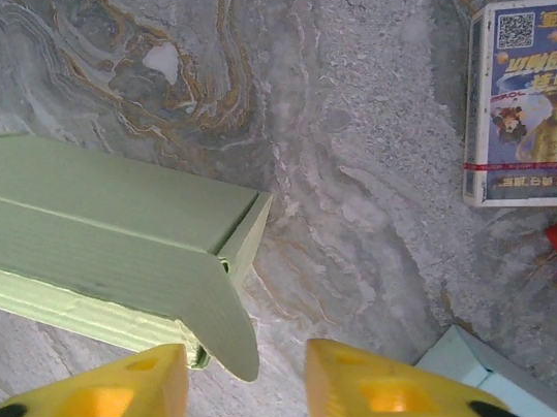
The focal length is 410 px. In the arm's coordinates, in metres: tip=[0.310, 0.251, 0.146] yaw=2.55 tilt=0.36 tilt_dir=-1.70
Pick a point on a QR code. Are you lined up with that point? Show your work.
QR code: pixel (515, 27)
Spot straight below the gripper: (284, 244)
Error right in the image ≈ 0.100 m
Error up in the image ≈ 0.101 m
Image right, in the arm's axes = (cos(yaw), sin(yaw)) = (cos(2.55), sin(2.55)) = (-0.830, 0.558)
Image up, in the arm's axes = (-sin(yaw), cos(yaw)) = (-0.558, -0.830)
Move = error right × image right + error up × image up = 0.100 × (-0.830, 0.558) + 0.101 × (-0.558, -0.830) = (-0.139, -0.028) m
Goal = tip + move = (0.310, 0.251) + (-0.139, -0.028) = (0.171, 0.223) m
Distance to move = √((-0.139)² + (-0.028)²) = 0.142 m
Lined up (within 0.02 m)? 0.142 ≥ 0.02, so no
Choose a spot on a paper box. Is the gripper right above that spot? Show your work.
Paper box: pixel (113, 249)
Spot straight below the gripper: (284, 244)
Error right in the image ≈ -0.042 m
Error up in the image ≈ 0.021 m
Image right, in the arm's axes = (cos(yaw), sin(yaw)) = (cos(2.55), sin(2.55)) = (-0.830, 0.558)
Image up, in the arm's axes = (-sin(yaw), cos(yaw)) = (-0.558, -0.830)
Move = error right × image right + error up × image up = -0.042 × (-0.830, 0.558) + 0.021 × (-0.558, -0.830) = (0.023, -0.041) m
Goal = tip + move = (0.310, 0.251) + (0.023, -0.041) = (0.333, 0.210) m
Distance to move = √(0.023² + (-0.041)²) = 0.047 m
Lined up (within 0.02 m)? 0.047 ≥ 0.02, so no
